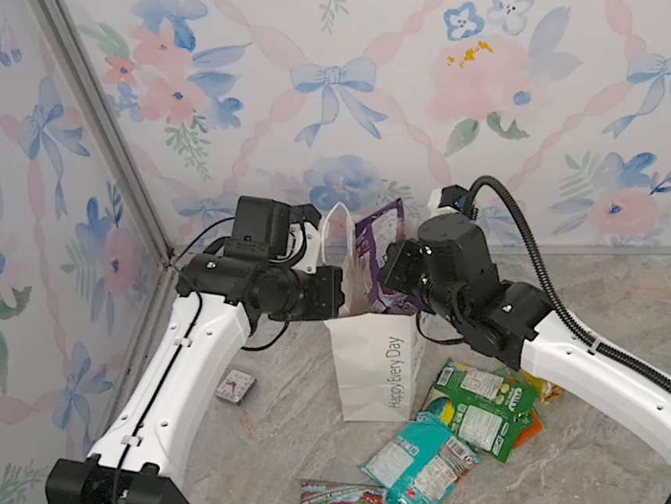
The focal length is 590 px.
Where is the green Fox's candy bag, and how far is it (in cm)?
(489, 409), 94.6 cm
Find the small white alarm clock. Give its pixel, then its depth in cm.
(237, 385), 99.8 cm
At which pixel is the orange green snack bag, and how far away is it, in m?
(536, 428), 0.953 m
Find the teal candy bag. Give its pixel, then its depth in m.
(425, 465), 0.895 m
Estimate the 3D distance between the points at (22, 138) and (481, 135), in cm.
72.2
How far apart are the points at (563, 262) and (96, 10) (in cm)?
93.2
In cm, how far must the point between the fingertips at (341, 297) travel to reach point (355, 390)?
16.0
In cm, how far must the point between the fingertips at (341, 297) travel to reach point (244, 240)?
22.6
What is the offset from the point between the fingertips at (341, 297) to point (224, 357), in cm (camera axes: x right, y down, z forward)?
-7.5, 6.3, -28.7
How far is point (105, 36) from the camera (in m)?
0.919
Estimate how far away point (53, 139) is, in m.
0.904
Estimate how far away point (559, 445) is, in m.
0.961
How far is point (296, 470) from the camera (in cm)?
92.9
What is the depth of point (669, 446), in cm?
51.1
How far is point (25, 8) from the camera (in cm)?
84.3
